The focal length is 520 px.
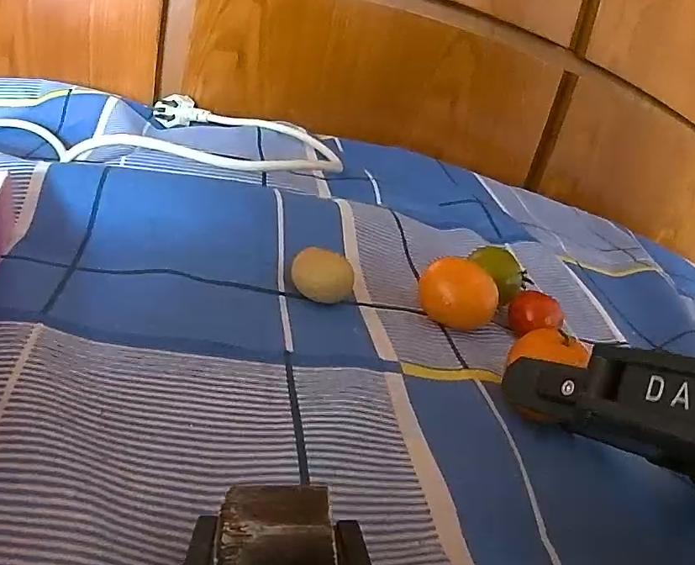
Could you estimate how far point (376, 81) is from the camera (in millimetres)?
464

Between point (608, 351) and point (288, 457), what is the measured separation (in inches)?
3.78

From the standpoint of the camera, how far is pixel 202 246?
0.239 m

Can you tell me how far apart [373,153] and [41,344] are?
13.34 inches

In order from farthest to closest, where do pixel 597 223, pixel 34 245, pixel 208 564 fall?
pixel 597 223 → pixel 34 245 → pixel 208 564

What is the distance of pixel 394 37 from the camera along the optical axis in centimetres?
44.5

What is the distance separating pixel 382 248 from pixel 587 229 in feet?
0.981

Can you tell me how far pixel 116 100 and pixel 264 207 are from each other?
0.210m

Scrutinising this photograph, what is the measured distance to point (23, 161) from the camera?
0.808ft

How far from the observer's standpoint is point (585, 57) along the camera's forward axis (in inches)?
18.90

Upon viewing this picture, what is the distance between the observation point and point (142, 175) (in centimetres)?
26.4

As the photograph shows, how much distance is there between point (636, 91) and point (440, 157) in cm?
26.6

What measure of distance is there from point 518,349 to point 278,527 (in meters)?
0.145

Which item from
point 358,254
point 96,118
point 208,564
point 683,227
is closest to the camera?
point 208,564

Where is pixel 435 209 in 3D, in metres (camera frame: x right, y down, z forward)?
(0.065, -0.055, 0.377)

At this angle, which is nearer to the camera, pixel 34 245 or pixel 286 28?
pixel 34 245

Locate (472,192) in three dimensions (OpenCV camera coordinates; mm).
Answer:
(107, -79, 431)

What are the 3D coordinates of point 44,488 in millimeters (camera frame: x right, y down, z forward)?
(-79, 51, 109)

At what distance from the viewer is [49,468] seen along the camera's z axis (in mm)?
115

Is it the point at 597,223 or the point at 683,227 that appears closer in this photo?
the point at 597,223

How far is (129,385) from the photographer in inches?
6.04

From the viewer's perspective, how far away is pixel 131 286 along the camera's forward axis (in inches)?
7.97

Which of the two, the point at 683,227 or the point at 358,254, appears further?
the point at 683,227
